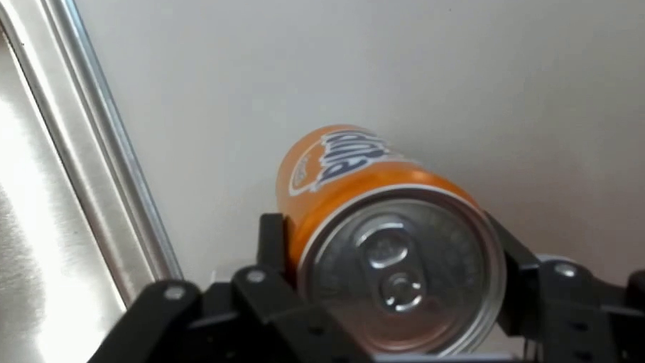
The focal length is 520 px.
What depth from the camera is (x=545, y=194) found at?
30.0 centimetres

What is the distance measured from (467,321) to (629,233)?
21.2 cm

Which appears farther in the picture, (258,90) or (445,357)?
(258,90)

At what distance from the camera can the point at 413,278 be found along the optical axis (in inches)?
5.83

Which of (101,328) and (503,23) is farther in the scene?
(101,328)

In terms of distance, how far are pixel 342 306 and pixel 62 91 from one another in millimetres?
170

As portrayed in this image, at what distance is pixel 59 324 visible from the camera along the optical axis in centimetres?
37.5

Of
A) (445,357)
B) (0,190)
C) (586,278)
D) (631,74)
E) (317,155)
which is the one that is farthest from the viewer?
(0,190)

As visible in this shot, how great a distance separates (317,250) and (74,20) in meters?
0.166

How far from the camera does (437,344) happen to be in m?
0.152

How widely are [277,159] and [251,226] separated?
0.040 metres

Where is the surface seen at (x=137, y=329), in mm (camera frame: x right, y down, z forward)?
(-37, 30, 101)

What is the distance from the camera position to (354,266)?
14.6cm

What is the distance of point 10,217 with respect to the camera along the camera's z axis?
1.151 feet

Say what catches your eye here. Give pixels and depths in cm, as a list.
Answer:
- can (350, 165): 16.4 cm

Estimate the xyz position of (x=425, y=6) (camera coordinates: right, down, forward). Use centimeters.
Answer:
(5.0, -8.5, 26.0)

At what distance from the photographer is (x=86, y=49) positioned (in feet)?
0.758

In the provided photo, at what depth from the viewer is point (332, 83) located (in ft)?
0.864
